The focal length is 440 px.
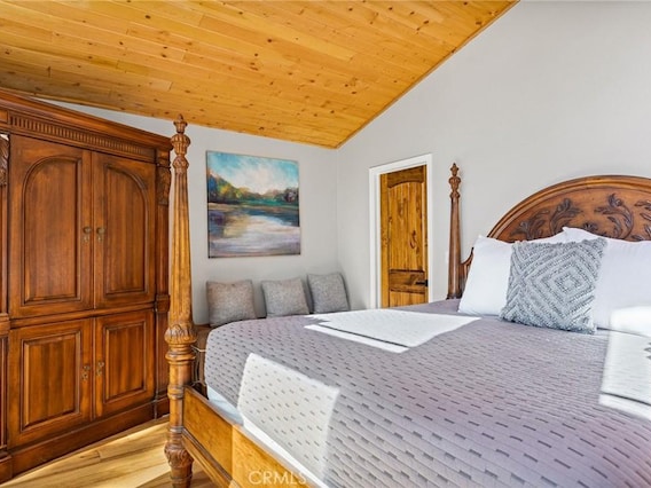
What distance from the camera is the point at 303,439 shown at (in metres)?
1.20

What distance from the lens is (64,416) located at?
98.7 inches

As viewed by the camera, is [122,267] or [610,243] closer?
[610,243]

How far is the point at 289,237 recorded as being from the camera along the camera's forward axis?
14.1 ft

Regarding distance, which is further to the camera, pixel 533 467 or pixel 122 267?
pixel 122 267

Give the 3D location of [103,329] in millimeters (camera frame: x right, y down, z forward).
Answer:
(-1365, 525, 2698)

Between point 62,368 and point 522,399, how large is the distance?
2.50 m

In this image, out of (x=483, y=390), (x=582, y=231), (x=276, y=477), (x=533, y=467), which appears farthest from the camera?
(x=582, y=231)

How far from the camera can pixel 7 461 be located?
2.24m

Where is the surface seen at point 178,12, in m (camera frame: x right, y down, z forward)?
(-0.84, -1.32, 2.49)

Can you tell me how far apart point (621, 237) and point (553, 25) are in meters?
1.46

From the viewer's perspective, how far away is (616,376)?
3.73ft

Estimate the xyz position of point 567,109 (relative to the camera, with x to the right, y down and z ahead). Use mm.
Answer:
(1492, -829, 2686)

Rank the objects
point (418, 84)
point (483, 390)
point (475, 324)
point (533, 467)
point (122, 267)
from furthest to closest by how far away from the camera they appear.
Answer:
point (418, 84), point (122, 267), point (475, 324), point (483, 390), point (533, 467)

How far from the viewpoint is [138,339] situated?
2893mm

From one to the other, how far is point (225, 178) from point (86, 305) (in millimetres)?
1678

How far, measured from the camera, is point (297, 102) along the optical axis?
3681 millimetres

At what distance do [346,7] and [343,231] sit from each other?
7.49 ft

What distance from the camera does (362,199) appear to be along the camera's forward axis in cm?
433

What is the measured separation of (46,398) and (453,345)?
2.25 m

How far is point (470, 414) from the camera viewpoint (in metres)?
0.88

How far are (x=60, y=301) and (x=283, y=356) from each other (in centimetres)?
174

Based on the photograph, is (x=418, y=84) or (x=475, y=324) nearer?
(x=475, y=324)
